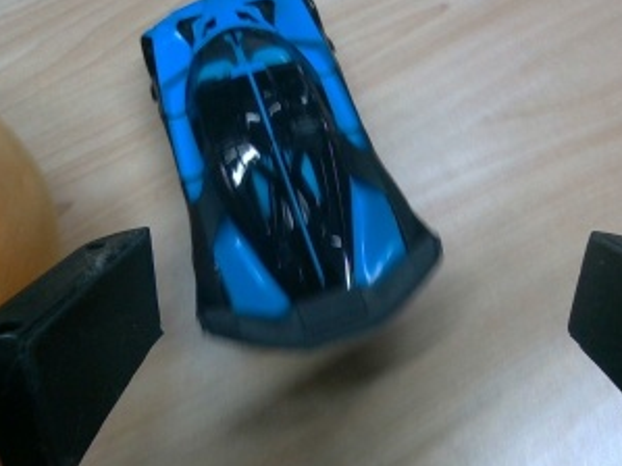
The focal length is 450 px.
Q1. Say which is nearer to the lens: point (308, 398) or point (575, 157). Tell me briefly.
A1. Point (308, 398), I think.

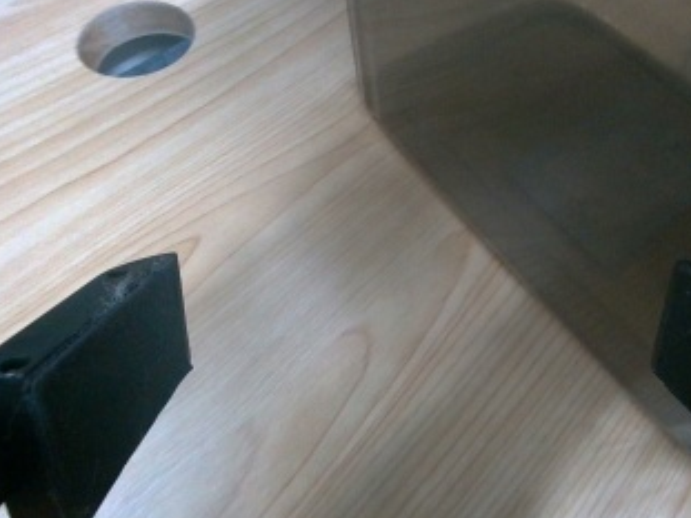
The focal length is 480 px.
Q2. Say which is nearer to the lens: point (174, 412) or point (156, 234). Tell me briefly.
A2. Point (174, 412), I think.

